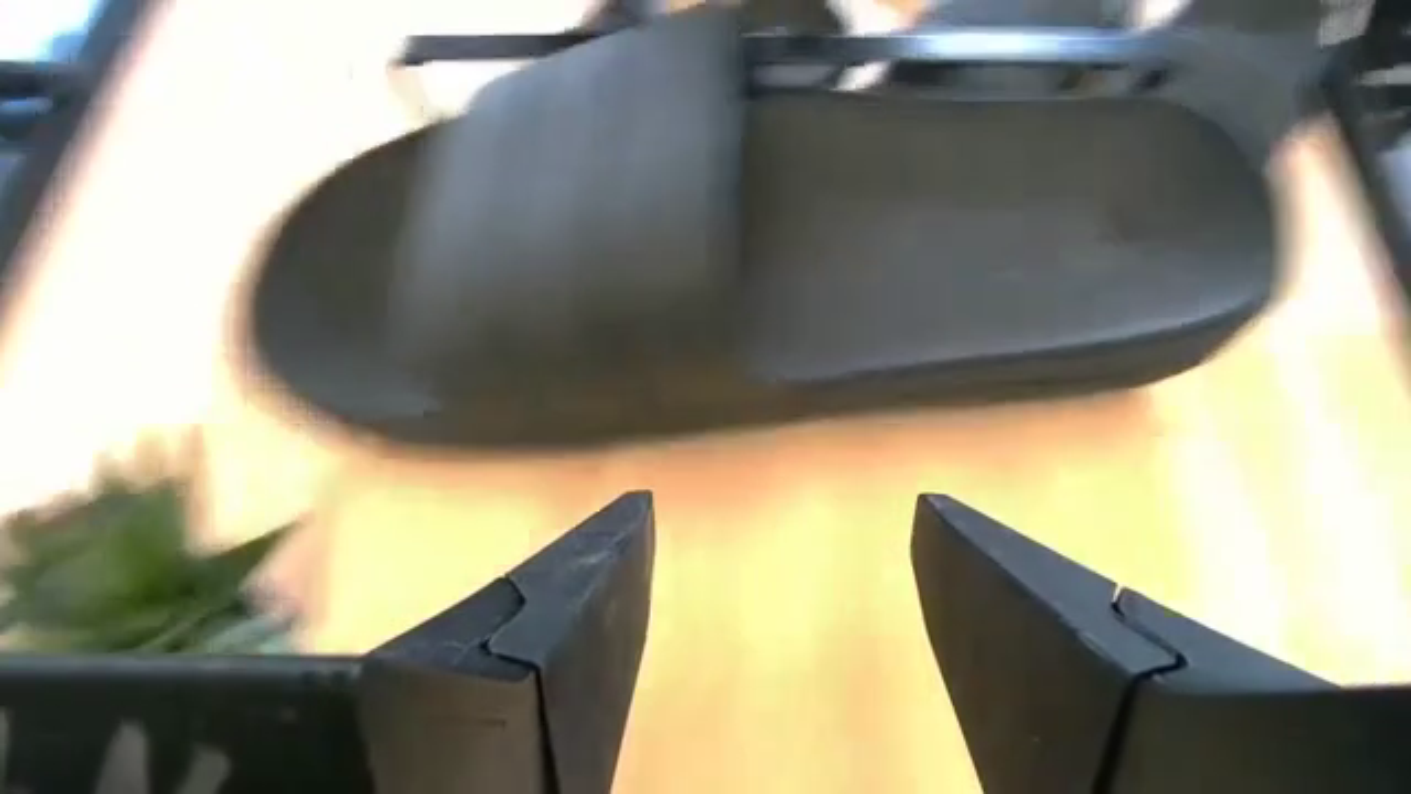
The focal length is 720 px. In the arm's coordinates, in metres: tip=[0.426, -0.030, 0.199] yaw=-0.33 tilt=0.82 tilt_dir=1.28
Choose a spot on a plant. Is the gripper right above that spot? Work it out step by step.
Plant: at (115, 587)
Spot straight below the gripper: (760, 677)
Offset right in the image ≈ -0.201 m
Offset up in the image ≈ 0.016 m
Image right, in the arm's axes = (cos(yaw), sin(yaw)) = (cos(-0.33), sin(-0.33)) = (0.946, -0.324)
Image up, in the arm's axes = (-sin(yaw), cos(yaw)) = (0.324, 0.946)
Move = offset right · image right + offset up · image up = -0.201 · (0.946, -0.324) + 0.016 · (0.324, 0.946) = (-0.185, 0.080) m
New position = tip + move = (0.426, -0.030) + (-0.185, 0.080) = (0.241, 0.050) m
Length of the move = √((-0.185)² + 0.080²) = 0.202 m
Lined up (within 0.02 m)? 0.202 ≥ 0.02, so no
